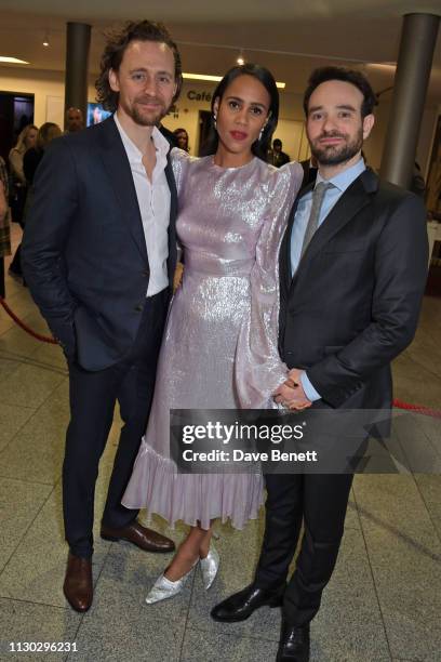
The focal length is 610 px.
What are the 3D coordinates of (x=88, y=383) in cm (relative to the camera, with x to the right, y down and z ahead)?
(-49, 19, 222)

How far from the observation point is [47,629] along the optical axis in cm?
216

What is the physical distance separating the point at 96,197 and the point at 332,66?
0.87 m

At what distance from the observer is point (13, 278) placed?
25.0 feet

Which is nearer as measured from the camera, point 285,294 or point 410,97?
point 285,294

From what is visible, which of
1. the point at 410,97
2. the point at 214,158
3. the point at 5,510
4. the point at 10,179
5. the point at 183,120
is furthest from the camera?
the point at 183,120

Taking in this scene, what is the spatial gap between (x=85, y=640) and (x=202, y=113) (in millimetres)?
17354

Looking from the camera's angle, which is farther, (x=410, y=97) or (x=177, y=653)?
(x=410, y=97)

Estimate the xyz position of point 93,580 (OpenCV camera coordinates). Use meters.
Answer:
(-0.52, 1.01, 2.46)

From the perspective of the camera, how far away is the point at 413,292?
1.73m

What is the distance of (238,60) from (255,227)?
10.3 m

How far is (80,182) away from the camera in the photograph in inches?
76.7

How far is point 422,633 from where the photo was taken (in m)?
2.34

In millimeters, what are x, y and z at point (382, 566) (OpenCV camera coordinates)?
(729, 1060, 2729)

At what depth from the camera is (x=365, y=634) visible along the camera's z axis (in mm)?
2311

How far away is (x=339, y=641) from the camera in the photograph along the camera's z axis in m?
2.27

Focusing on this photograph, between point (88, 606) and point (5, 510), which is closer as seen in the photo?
point (88, 606)

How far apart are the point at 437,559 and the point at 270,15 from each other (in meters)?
7.39

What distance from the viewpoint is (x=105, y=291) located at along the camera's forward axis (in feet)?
6.86

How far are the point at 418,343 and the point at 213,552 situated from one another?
4.67 m

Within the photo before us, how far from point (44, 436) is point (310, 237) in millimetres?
2341

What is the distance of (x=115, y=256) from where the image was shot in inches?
80.7

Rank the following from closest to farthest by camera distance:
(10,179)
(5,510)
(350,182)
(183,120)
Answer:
1. (350,182)
2. (5,510)
3. (10,179)
4. (183,120)
